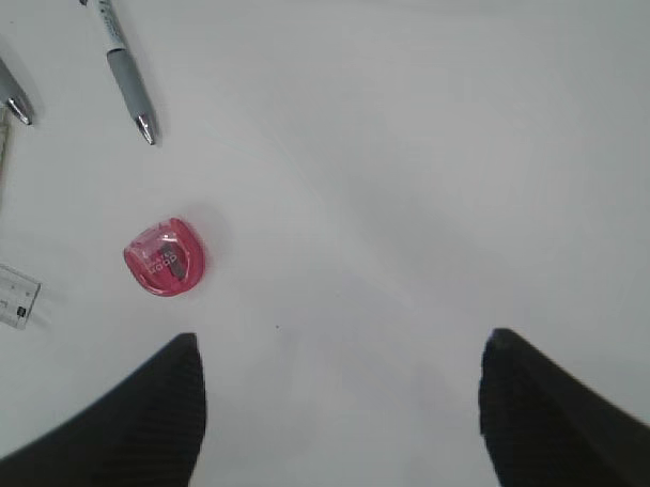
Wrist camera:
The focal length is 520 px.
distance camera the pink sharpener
The pink sharpener lies at roughly 29.1 centimeters from the camera.
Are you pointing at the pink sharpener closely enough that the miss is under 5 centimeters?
No
